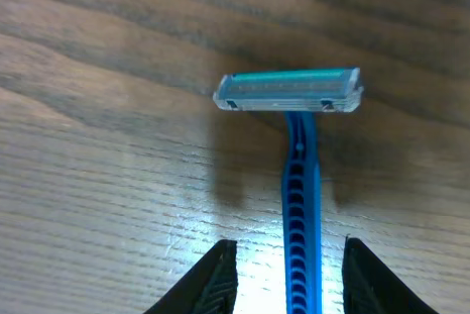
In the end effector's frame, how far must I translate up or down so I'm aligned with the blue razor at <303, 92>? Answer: 4.5 centimeters up
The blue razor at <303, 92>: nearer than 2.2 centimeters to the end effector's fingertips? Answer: no
